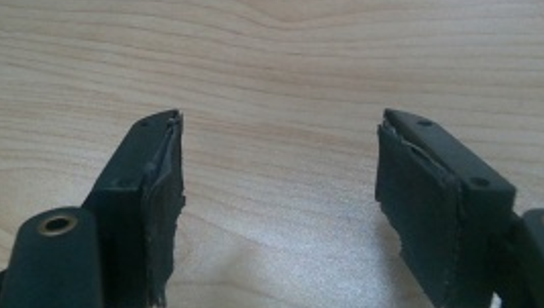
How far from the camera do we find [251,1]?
181 millimetres

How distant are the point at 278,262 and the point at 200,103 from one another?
6.4 centimetres

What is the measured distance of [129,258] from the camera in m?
0.073

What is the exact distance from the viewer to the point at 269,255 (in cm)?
12.4

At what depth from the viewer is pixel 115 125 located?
0.158 m

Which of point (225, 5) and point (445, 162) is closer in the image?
point (445, 162)

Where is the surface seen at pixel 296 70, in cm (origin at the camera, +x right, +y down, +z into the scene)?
(0.8, -3.0, 15.7)

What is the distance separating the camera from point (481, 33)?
0.151m

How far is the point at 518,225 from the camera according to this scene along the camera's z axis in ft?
0.235

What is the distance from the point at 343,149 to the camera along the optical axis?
0.449 feet

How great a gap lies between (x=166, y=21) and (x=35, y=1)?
0.082 metres

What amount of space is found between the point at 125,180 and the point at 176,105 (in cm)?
8.9

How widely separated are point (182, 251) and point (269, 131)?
0.153 feet

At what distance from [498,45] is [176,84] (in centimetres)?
11.2

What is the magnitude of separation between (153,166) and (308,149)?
69 mm

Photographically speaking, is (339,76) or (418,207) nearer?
(418,207)

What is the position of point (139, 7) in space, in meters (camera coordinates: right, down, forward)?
(-0.060, -0.067, 0.193)

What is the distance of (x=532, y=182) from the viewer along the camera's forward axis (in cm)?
12.2

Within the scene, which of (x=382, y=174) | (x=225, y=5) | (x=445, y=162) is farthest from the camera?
(x=225, y=5)

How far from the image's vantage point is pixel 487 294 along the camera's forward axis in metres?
0.079

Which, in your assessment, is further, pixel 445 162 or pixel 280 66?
pixel 280 66

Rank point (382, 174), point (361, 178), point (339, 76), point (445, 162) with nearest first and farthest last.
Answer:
point (445, 162) < point (382, 174) < point (361, 178) < point (339, 76)

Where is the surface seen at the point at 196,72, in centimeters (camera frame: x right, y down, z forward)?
(-2.9, -3.1, 16.5)
